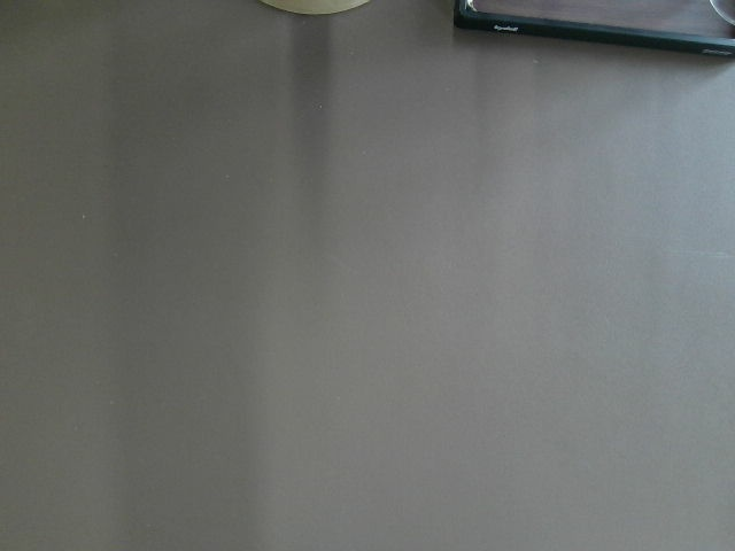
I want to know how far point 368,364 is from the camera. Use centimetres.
approx. 35.3 cm
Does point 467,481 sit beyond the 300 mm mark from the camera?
yes
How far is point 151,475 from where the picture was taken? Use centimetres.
approx. 34.5 cm
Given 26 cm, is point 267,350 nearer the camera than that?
no
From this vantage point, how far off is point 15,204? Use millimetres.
approx. 337 mm
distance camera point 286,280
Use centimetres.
approx. 34.9 cm
